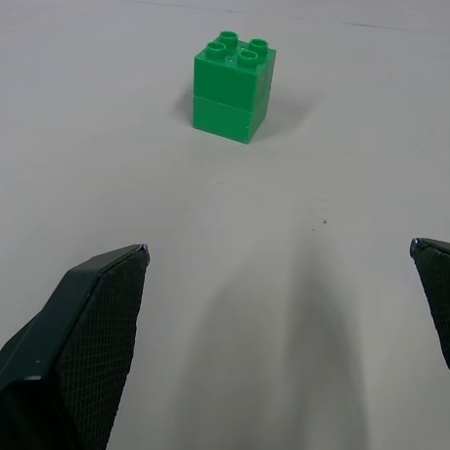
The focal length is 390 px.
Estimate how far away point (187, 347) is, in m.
0.127
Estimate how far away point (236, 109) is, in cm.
19.4
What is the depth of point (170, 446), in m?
0.106
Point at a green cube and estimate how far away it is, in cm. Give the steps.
Location: (233, 87)
Edge pixels: (223, 137), (238, 36)
Size in pixels = √((238 - 223)² + (137 - 36)²) = 102 px
Actual size ≈ 5.1 cm
Distance = focal length · actual size / size in pixels = 390 · 5.1 / 102 = 19.5 cm
